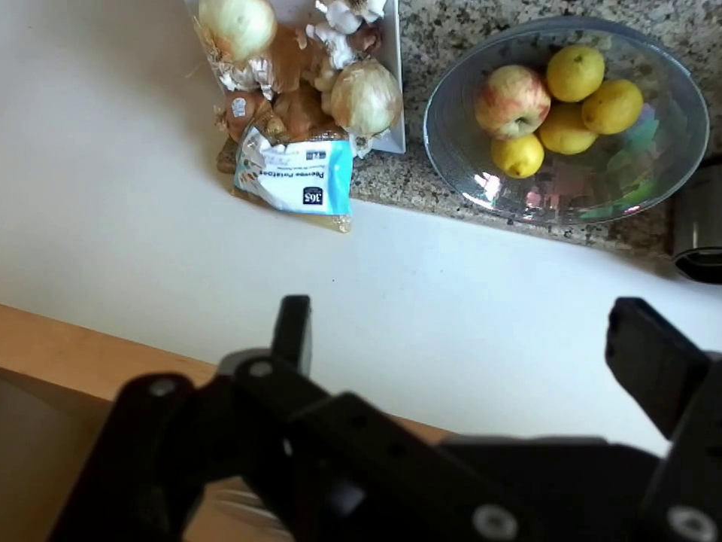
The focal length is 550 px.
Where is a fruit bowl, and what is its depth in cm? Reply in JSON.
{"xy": [598, 185], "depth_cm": 69.1}
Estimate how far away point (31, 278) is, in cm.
80.0
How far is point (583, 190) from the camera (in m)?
0.70
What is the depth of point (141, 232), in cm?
82.6
